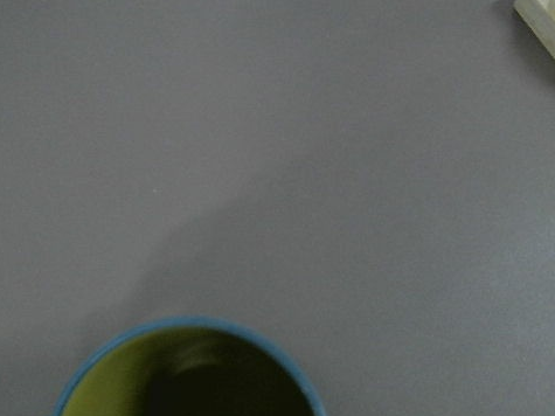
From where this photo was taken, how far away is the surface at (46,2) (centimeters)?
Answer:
29.5 cm
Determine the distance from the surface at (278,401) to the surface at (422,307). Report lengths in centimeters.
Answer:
8.5 cm
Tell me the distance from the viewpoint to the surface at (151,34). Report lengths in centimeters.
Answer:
29.5 cm
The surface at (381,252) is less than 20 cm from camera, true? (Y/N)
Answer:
N
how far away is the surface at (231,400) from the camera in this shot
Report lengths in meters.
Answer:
0.238 m
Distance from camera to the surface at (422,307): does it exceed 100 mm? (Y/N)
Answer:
Y
